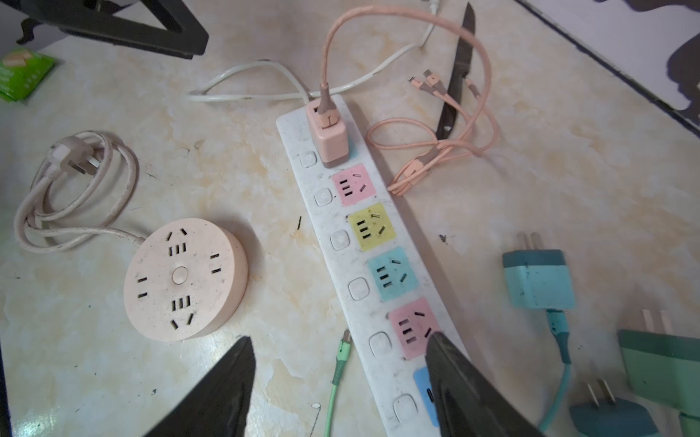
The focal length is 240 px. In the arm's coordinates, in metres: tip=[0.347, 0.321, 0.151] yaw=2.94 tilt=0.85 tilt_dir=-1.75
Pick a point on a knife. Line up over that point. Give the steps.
Knife: pixel (460, 72)
Spot straight below the gripper: (347, 331)
Offset right in the picture ≈ 0.139 m
Offset up in the picture ≈ 0.270 m
Picture right, in the arm's axes = (cos(yaw), sin(yaw)) = (cos(2.94), sin(2.94)) = (-0.980, 0.200)
Picture up, in the arm's axes = (-sin(yaw), cos(yaw)) = (-0.200, -0.980)
Move = offset right · picture right + offset up · picture up = 0.139 · (-0.980, 0.200) + 0.270 · (-0.200, -0.980) = (-0.190, -0.237) m
Target = tip + move = (0.347, 0.321) + (-0.190, -0.237) = (0.157, 0.084) m
Length of the move = √((-0.190)² + (-0.237)²) = 0.304 m
Lined up to begin with (within 0.02 m)? 0.304 ≥ 0.02, so no
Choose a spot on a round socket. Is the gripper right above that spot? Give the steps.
Round socket: pixel (185, 280)
Spot straight below the gripper: (347, 331)
Offset right in the picture ≈ -0.143 m
Offset up in the picture ≈ 0.038 m
Picture right, in the arm's axes = (cos(yaw), sin(yaw)) = (cos(2.94), sin(2.94)) = (-0.980, 0.200)
Picture up, in the arm's axes = (-sin(yaw), cos(yaw)) = (-0.200, -0.980)
Move = offset right · picture right + offset up · picture up = -0.143 · (-0.980, 0.200) + 0.038 · (-0.200, -0.980) = (0.133, -0.066) m
Target = tip + move = (0.347, 0.321) + (0.133, -0.066) = (0.480, 0.255) m
Length of the move = √(0.133² + (-0.066)²) = 0.148 m
Lined up (within 0.02 m)? 0.148 ≥ 0.02, so no
